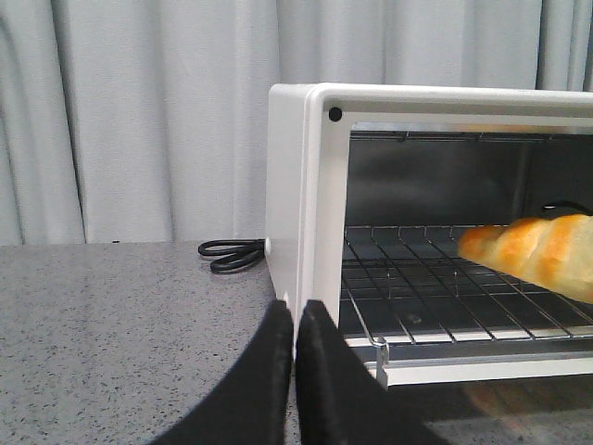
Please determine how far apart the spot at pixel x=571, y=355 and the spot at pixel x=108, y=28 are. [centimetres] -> 54.9 cm
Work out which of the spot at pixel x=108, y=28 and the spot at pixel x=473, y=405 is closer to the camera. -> the spot at pixel x=473, y=405
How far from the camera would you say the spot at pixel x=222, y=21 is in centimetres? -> 57.9 cm
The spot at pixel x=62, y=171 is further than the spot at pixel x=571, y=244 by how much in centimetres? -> 27.5 cm
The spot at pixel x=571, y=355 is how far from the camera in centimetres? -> 29.6 cm
